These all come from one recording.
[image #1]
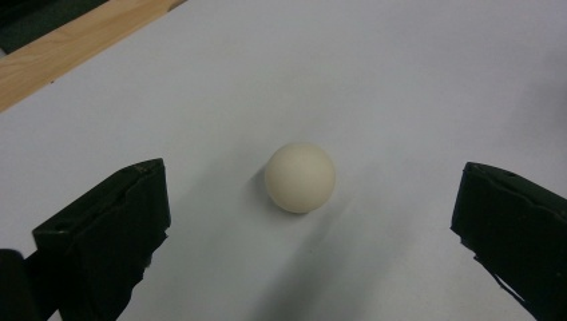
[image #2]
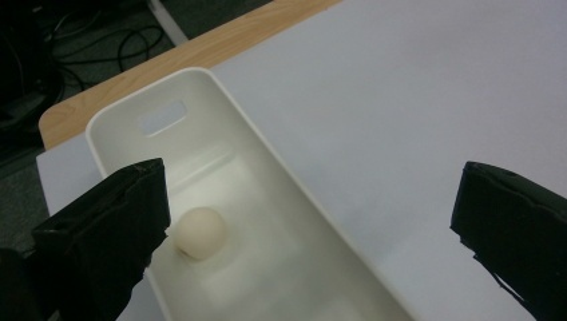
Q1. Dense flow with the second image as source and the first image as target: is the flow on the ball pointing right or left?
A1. right

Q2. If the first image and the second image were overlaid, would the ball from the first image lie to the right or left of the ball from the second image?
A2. right

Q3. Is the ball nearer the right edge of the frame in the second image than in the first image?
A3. no

